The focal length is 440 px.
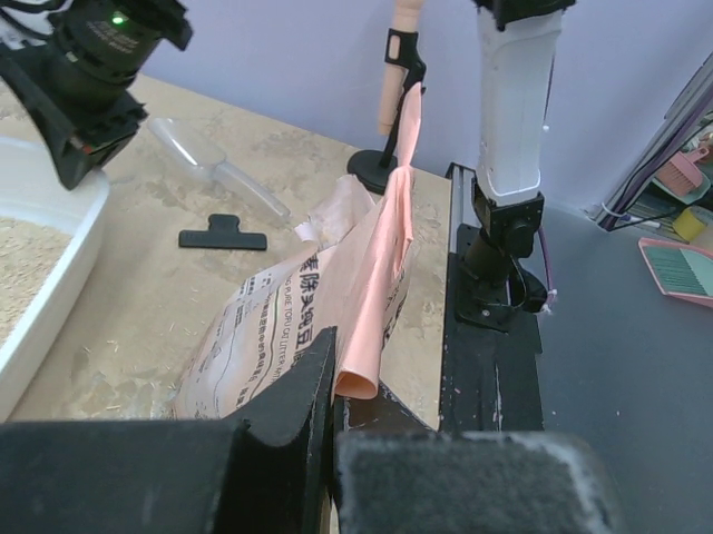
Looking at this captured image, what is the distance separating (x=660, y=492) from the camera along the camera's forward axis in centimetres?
42.9

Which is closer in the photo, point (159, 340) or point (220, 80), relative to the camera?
point (159, 340)

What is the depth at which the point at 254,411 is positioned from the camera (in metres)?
0.081

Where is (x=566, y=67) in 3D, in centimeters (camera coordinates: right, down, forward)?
(31.8, -31.9, 67.3)

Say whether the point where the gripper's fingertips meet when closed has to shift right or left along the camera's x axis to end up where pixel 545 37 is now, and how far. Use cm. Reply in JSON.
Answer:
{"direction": "right", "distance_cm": 15.8}

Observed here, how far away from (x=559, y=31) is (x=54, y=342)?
50.7 centimetres

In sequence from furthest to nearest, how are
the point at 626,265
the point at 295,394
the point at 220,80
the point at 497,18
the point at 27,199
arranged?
1. the point at 220,80
2. the point at 626,265
3. the point at 27,199
4. the point at 497,18
5. the point at 295,394

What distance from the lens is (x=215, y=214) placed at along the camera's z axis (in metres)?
0.552

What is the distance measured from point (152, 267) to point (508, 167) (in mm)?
395

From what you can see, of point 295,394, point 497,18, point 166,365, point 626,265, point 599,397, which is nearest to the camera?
point 295,394

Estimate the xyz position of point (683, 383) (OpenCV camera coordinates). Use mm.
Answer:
(413, 146, 554)

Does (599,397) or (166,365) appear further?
(599,397)

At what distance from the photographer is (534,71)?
37.7 centimetres

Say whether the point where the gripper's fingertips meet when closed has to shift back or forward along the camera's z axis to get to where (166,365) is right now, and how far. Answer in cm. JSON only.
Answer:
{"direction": "forward", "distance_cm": 24.6}

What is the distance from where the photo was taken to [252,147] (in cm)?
68.9

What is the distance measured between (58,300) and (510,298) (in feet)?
1.623

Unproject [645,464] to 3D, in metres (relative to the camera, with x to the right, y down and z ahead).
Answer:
(0.295, 0.203, 0.448)

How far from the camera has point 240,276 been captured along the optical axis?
1.613 feet

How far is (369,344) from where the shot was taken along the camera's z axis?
3.87 inches

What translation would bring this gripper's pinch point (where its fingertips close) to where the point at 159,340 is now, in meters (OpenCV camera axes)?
(-0.185, 0.042, 0.260)

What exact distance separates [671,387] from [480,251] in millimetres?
293

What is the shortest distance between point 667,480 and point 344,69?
0.713 meters

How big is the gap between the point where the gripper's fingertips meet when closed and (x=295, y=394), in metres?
0.058

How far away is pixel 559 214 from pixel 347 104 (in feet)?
1.421

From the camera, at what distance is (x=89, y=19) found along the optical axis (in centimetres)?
29.6

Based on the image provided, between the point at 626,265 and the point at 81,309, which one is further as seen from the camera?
the point at 626,265

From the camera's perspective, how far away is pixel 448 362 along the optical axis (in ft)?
1.584
